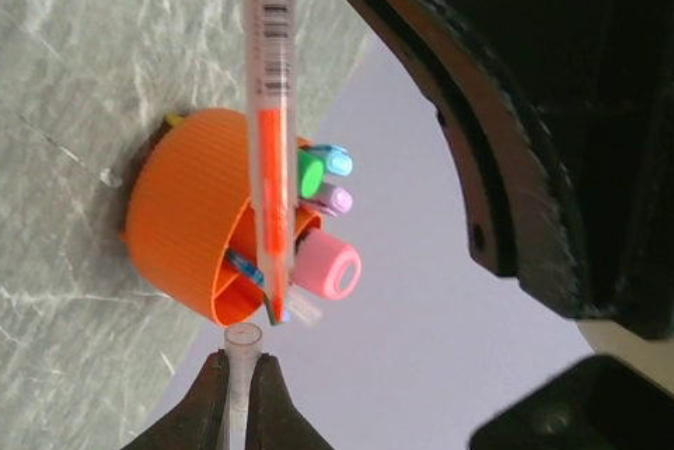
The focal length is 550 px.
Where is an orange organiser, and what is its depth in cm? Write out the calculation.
Pixel: (188, 209)
Endpoints: (179, 123), (197, 313)
Size in the image = sqrt((197 - 179)^2 + (313 - 123)^2) = 191 px
Real size: about 12.9 cm
Depth = focal length * real size / size in the image = 550 * 12.9 / 191 = 37.1 cm
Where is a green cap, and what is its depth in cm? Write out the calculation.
Pixel: (310, 173)
Endpoints: (311, 154), (311, 196)
Size in the image = 196 - 154 = 42 px
Real size: about 2.6 cm
Depth = focal length * real size / size in the image = 550 * 2.6 / 42 = 34.0 cm
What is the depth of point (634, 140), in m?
0.091
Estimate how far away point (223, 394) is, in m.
0.111
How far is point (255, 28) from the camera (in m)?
0.104
